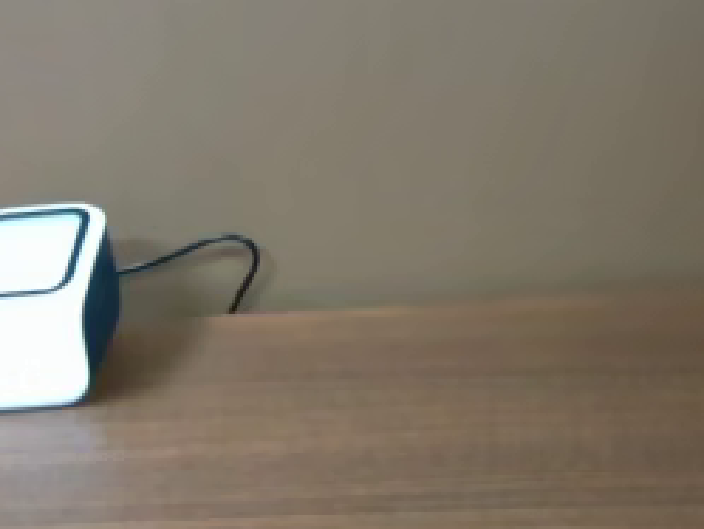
1. Depth of pixel 320,162 from the viewer?
Options: 1.293 meters | 2.688 meters | 0.622 meters
0.622 meters
2. Check whether pixel 12,270 lies at a greater depth than pixel 301,454.
Options: No | Yes
Yes
3. distance camera pixel 247,510
Options: 0.202 meters | 0.916 meters | 0.431 meters | 0.095 meters
0.431 meters
